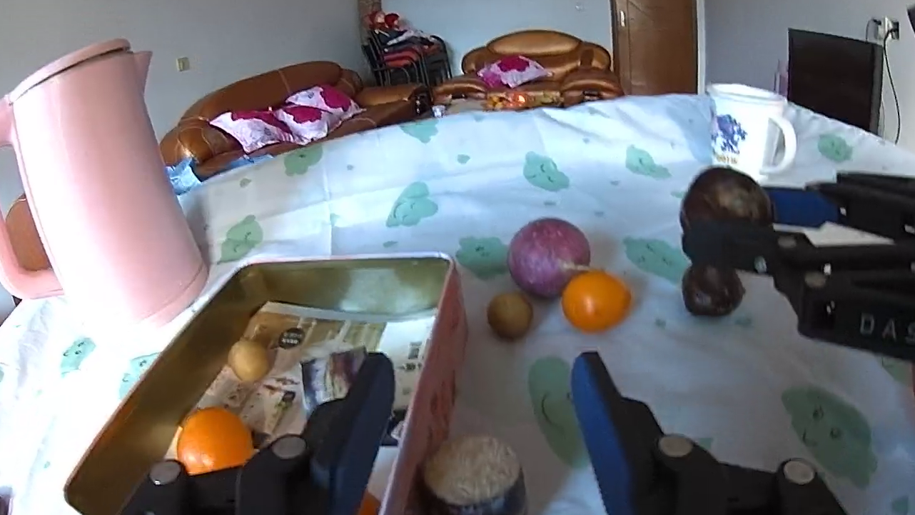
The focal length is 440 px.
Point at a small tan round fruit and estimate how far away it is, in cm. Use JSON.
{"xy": [507, 313], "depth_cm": 23.8}
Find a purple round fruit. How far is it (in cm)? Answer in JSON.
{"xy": [551, 248], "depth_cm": 25.4}
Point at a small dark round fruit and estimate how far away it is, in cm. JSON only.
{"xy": [714, 291], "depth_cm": 23.1}
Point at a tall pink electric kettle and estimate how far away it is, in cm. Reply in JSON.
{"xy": [127, 261], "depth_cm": 25.5}
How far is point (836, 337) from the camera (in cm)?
9.4
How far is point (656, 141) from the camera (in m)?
0.491
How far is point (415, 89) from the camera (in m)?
3.484
